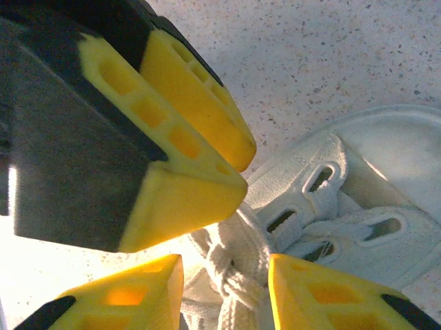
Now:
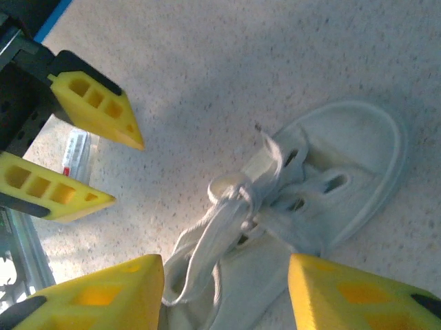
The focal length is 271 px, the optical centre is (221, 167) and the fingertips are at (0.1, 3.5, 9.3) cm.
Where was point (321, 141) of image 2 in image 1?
[367, 165]
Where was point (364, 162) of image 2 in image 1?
[429, 206]
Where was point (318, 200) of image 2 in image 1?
[355, 249]
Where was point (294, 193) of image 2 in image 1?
[322, 235]
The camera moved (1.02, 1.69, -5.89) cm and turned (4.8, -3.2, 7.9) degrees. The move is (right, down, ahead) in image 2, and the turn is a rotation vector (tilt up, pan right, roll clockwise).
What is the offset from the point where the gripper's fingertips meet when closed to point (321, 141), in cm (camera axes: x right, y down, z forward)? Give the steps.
Same point in image 1: (367, 165)
Lens distortion: small
Without the rotation = (367, 165) rotated by (-4.8, 3.2, -7.9) degrees = (387, 166)
Disparity in x = 387 - 321 = 66 px
Pixels from centre = 387 - 221 = 166 px
Depth = (focal length * move right - pixels from centre * move ahead) / disparity = (271 * 1.02 - 166 * (-5.89)) / 66 = (276.42 - (-977.74)) / 66 = 1254.16 / 66 = 19.0 cm
Right of the camera = (x - centre x) * depth / focal length = (321 - 221) * 19.0 / 271 = 7.0 cm
Down from the camera = (y - centre y) * depth / focal length = (141 - 167) * 19.0 / 271 = -1.8 cm
Offset = (right, down, depth) - fingertips = (7.0, -1.8, 19.0) - (0.1, 3.5, 9.3) = (6.9, -5.3, 9.7) cm
Would the fingertips close on that exact spot? no
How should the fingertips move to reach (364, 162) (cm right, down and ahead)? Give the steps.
Same point in image 1: (429, 206)
Lens distortion: small
Without the rotation = (429, 206) rotated by (-4.8, 3.2, -7.9) degrees = (462, 200)
Disparity in x = 462 - 364 = 98 px
Pixels from centre = 462 - 221 = 241 px
Depth = (focal length * move right - pixels from centre * move ahead) / disparity = (271 * 1.02 - 241 * (-5.89)) / 98 = (276.42 - (-1419.49)) / 98 = 1695.91 / 98 = 17.3 cm
Right of the camera = (x - centre x) * depth / focal length = (364 - 221) * 17.3 / 271 = 9.1 cm
Down from the camera = (y - centre y) * depth / focal length = (162 - 167) * 17.3 / 271 = -0.3 cm
Offset = (right, down, depth) - fingertips = (9.1, -0.3, 17.3) - (0.1, 3.5, 9.3) = (9.0, -3.8, 8.0) cm
Would the fingertips close on that exact spot? no
